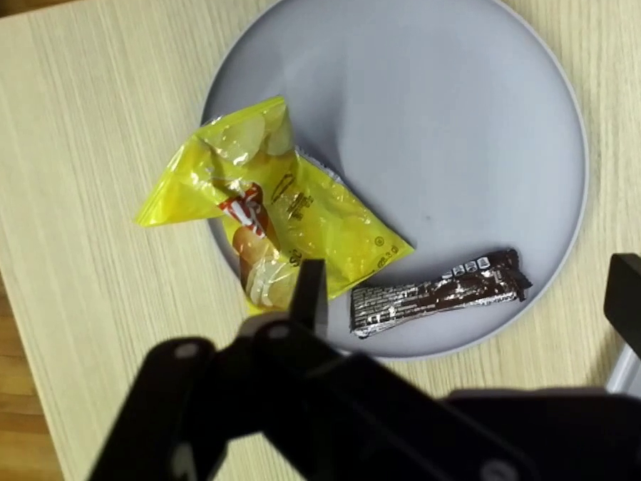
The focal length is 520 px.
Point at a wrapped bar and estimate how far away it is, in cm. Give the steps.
Pixel: (440, 291)
Opposite edges: (350, 313), (521, 273)
Span in the image = √((521 − 350)² + (313 − 273)²) = 176 px
Physical span ≈ 12.3 cm
Depth = focal length × physical span ÷ span in the image = 520 × 12.3 ÷ 176 = 36.3 cm
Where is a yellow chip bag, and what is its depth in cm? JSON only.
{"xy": [286, 210], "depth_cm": 34.1}
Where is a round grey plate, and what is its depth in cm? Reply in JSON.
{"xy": [436, 130], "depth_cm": 35.1}
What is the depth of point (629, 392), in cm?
36.3
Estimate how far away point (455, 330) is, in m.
0.37
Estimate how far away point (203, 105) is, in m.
0.37
